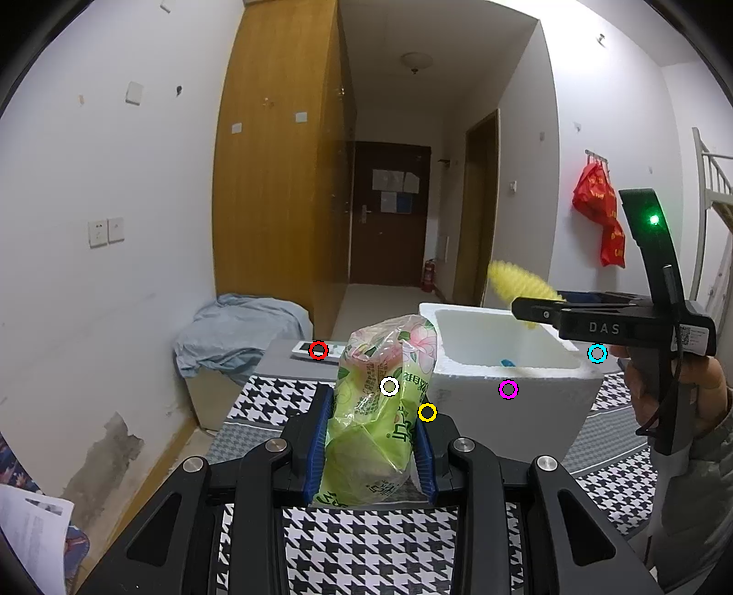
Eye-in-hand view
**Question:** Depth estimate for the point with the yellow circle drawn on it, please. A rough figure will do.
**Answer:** 97 mm

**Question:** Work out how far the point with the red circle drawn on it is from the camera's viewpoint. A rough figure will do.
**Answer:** 533 mm

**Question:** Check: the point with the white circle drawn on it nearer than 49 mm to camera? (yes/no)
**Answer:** No

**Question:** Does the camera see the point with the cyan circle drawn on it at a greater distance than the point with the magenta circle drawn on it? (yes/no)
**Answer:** Yes

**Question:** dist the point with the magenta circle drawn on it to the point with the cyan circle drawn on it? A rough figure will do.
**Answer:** 642 mm

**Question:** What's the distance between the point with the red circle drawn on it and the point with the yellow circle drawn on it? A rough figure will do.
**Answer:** 452 mm

